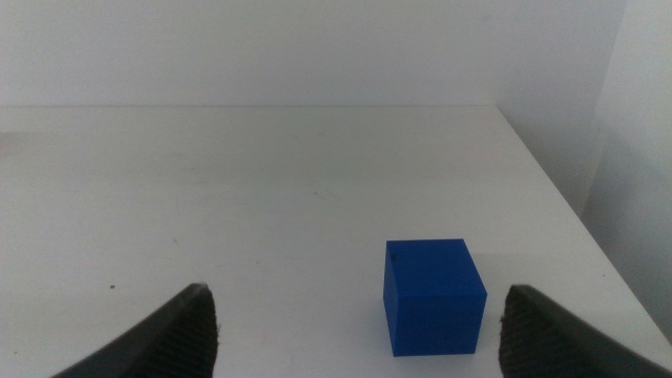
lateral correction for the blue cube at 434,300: Right by 2 in
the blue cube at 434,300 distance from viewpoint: 10 in
